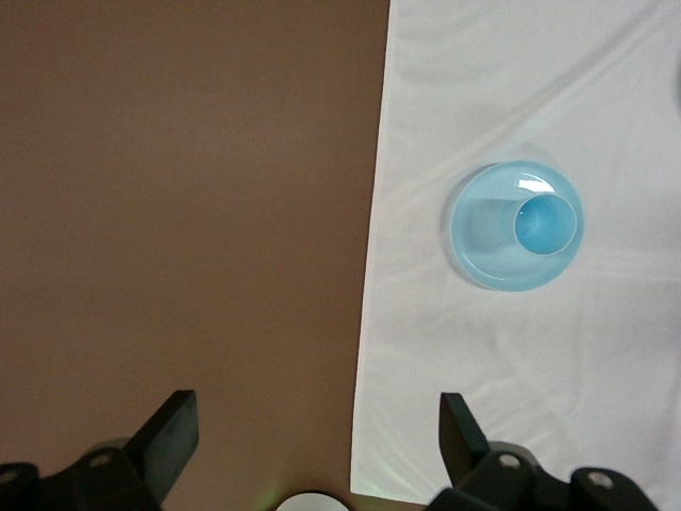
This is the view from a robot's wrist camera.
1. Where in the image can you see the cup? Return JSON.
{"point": [545, 224]}
